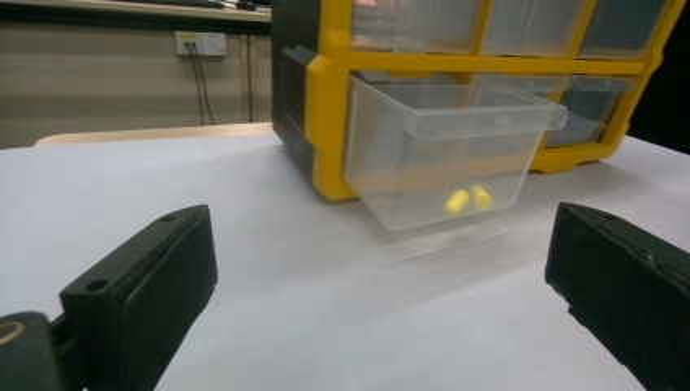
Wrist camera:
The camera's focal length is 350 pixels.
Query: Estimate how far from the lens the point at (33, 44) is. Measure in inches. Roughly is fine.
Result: The depth is 43 in.
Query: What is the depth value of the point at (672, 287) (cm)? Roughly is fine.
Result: That's 6 cm.
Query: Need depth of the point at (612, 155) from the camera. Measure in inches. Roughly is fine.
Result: Approximately 18 in.
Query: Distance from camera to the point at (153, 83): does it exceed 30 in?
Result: Yes
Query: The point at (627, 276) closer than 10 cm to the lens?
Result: Yes
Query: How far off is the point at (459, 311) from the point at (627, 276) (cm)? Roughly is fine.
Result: That's roughly 14 cm.
